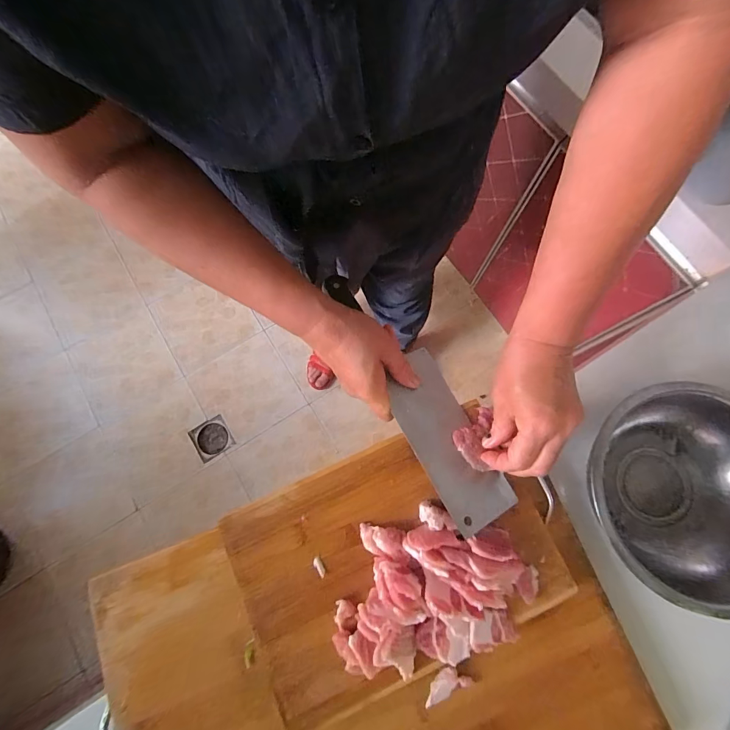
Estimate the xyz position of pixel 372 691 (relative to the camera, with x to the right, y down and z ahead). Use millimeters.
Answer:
(6, 278, 321)

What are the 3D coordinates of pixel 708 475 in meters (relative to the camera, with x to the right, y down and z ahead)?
(0.349, 0.112, 0.383)

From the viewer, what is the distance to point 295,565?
13.82 inches

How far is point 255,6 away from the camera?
0.562 feet

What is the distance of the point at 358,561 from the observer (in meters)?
0.35

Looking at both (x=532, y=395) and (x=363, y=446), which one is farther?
(x=363, y=446)

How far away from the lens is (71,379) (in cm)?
110.5

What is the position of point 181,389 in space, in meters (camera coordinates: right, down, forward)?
(-0.573, 0.075, 1.177)

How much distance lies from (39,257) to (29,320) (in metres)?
0.25

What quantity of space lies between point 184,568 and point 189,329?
3.281 ft

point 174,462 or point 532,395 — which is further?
point 174,462

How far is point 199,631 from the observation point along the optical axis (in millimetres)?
354

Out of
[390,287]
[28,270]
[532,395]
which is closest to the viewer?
[532,395]

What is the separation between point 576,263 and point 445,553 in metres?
0.26

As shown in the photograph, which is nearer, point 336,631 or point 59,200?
point 336,631

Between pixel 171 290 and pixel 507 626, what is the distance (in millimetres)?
1307

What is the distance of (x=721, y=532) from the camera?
36.2cm

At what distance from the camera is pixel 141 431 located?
1109mm

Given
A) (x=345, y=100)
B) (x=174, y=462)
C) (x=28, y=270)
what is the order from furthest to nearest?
(x=28, y=270) → (x=174, y=462) → (x=345, y=100)

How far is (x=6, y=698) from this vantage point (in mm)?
781

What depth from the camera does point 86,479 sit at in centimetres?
100.9

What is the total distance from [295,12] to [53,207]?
157.8cm

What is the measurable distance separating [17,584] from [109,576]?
0.82 meters
